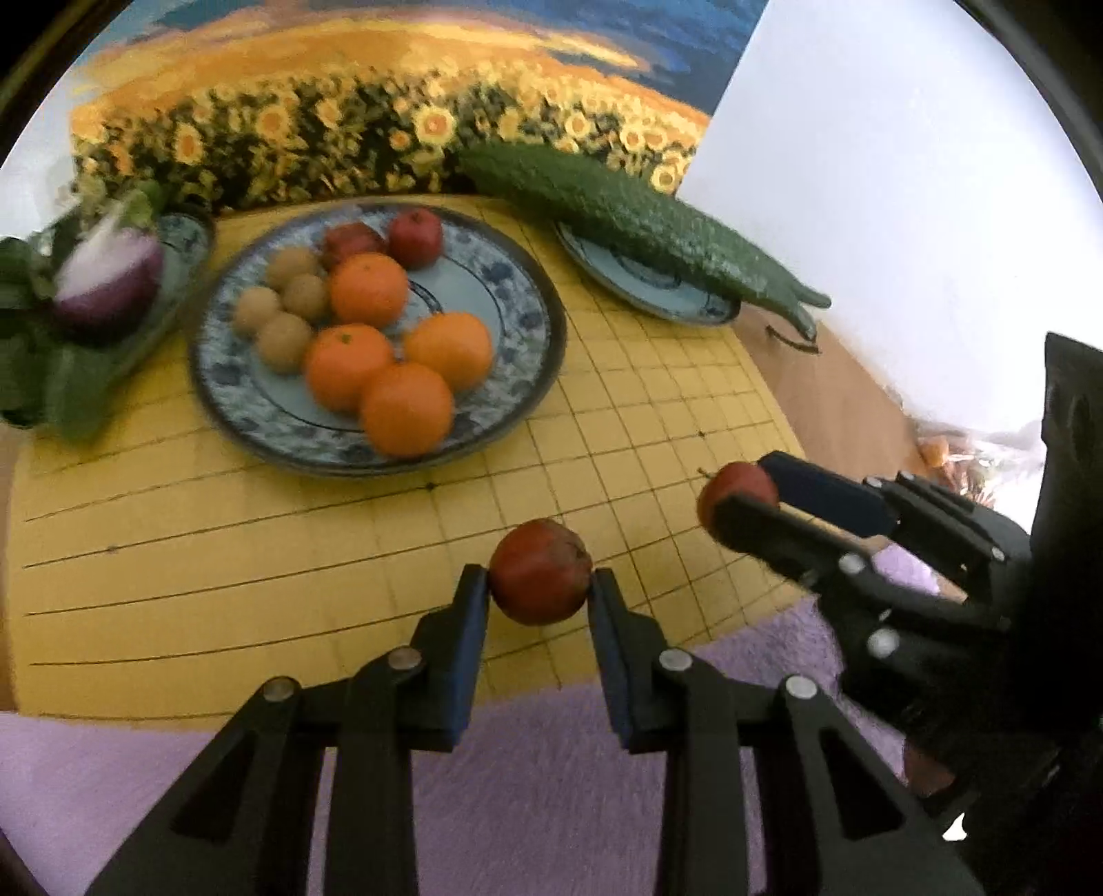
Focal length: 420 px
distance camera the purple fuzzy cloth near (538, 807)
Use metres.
0.110 m.
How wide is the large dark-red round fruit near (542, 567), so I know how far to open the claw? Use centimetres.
2.8 cm.
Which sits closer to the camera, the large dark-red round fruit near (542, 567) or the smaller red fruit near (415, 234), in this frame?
The large dark-red round fruit.
